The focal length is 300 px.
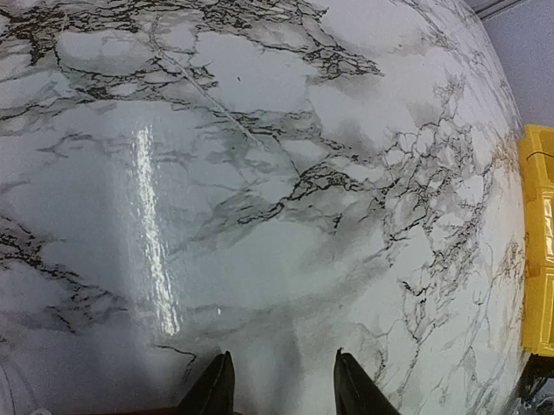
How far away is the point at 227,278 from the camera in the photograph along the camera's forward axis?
0.334 feet

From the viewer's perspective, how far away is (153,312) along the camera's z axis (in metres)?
0.087

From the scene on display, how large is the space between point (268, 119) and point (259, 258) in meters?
0.058

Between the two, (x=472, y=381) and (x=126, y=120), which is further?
(x=472, y=381)

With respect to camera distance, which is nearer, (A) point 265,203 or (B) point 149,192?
(B) point 149,192

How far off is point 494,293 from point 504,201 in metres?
0.120

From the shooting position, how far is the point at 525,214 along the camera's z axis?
0.339 metres

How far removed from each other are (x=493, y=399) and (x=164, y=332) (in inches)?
14.06

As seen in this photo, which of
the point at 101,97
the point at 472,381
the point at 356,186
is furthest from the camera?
the point at 472,381

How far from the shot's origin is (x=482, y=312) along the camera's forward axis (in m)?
0.210

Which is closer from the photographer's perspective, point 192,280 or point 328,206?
point 192,280

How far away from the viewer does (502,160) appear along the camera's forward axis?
30.4 centimetres

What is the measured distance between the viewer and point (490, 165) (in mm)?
266

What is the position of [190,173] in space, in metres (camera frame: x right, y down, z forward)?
(-0.031, -0.012, 0.101)

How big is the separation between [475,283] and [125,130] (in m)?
0.264

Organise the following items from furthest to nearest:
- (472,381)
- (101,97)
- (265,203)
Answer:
(472,381)
(265,203)
(101,97)

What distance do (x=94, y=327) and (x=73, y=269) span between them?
19 millimetres

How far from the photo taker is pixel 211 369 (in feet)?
0.258

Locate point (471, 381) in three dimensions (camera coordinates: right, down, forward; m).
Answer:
(0.172, 0.153, 0.191)

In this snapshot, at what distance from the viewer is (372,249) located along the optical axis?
0.465 feet

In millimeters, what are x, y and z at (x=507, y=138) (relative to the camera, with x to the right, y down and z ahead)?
(345, -106, 344)

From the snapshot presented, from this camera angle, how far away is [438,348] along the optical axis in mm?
164

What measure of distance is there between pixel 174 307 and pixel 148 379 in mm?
27
